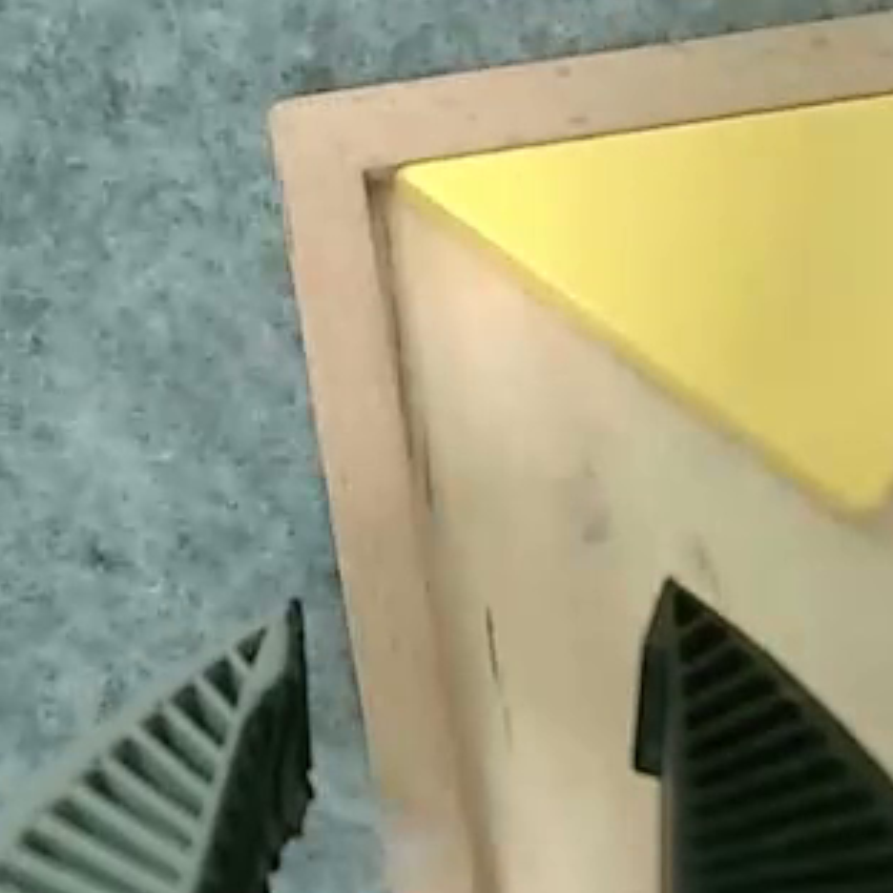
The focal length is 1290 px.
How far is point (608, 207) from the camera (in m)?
0.152
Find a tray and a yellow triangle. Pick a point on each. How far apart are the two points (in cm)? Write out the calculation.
Tray: at (410, 725), depth ≈ 15.5 cm
Yellow triangle: at (814, 264), depth ≈ 15.3 cm
Gap in the image plane ≈ 7.3 cm
Depth gap = 15.5 - 15.3 = 0.2 cm
Total distance = √(gap in the image plane² + depth gap²) = √(7.3² + 0.2²) = 7.3 cm
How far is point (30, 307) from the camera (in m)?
0.159
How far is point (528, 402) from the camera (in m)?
0.160
